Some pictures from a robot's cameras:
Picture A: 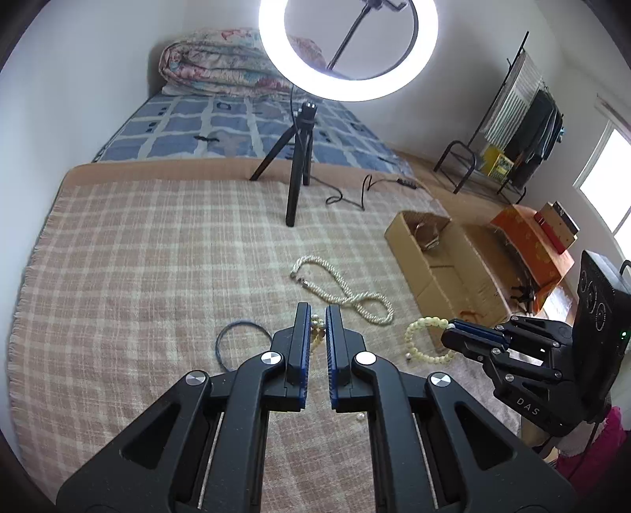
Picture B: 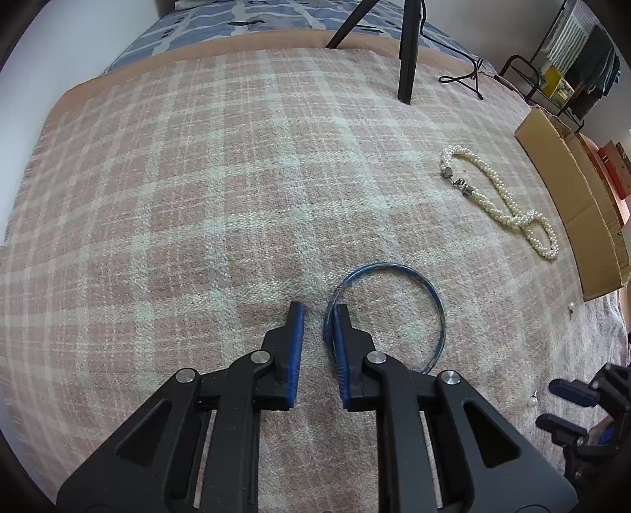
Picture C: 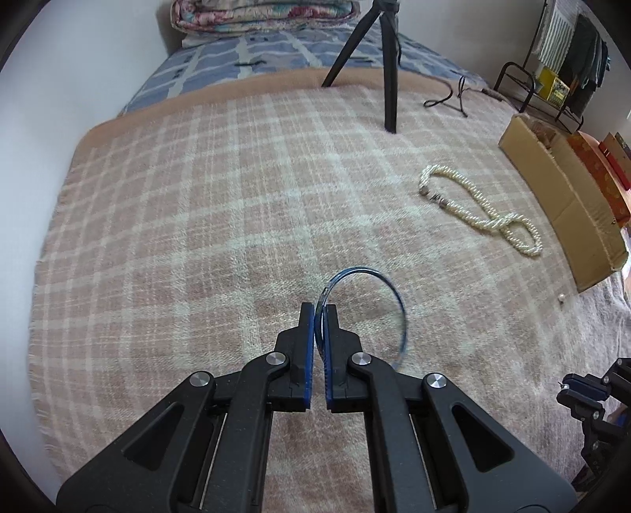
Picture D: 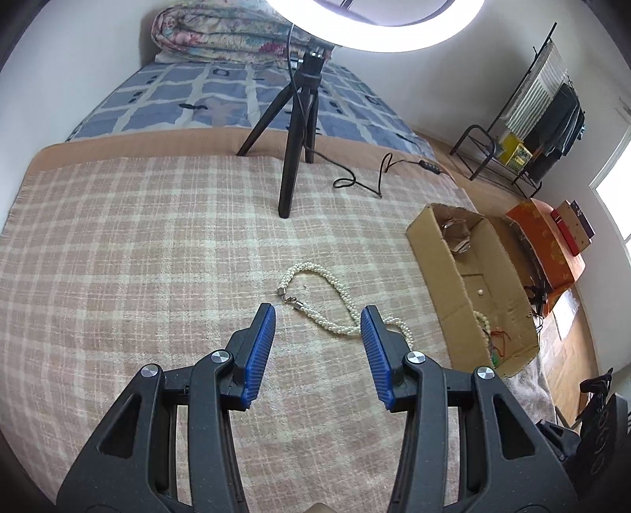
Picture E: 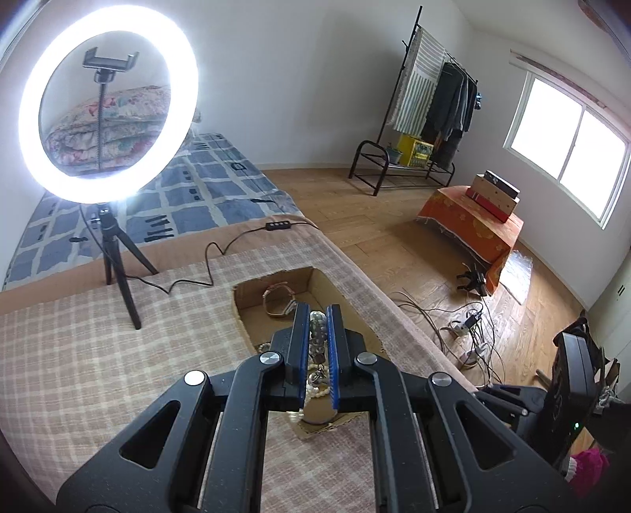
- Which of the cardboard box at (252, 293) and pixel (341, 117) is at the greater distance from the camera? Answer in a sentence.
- Given the cardboard box at (252, 293) and pixel (341, 117), the farther one from the lens is pixel (341, 117).
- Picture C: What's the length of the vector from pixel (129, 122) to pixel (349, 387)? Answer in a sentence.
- The segment joining pixel (129, 122) and pixel (349, 387) has a length of 44.5cm.
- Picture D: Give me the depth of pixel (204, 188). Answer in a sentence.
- Pixel (204, 188) is at a depth of 28.4cm.
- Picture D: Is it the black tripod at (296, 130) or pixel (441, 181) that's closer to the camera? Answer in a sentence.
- Between pixel (441, 181) and the black tripod at (296, 130), the nearer to the camera turns out to be the black tripod at (296, 130).
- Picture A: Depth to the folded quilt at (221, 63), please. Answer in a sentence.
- From the look of it, the folded quilt at (221, 63) is 72.0cm from the camera.
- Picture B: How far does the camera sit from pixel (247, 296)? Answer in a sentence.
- The camera's distance to pixel (247, 296) comes out to 11.5cm.
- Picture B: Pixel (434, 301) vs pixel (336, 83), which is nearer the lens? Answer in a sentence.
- Looking at pixel (434, 301) and pixel (336, 83), what sits nearer the lens is pixel (434, 301).
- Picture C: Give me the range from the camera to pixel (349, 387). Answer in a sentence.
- Looking through the camera, pixel (349, 387) is about 7.0cm away.
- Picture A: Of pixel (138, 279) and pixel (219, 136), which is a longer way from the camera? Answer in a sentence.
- Between pixel (138, 279) and pixel (219, 136), the object deeper in the scene is pixel (219, 136).
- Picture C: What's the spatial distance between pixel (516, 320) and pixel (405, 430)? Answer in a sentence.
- The distance from pixel (516, 320) to pixel (405, 430) is 18.0cm.
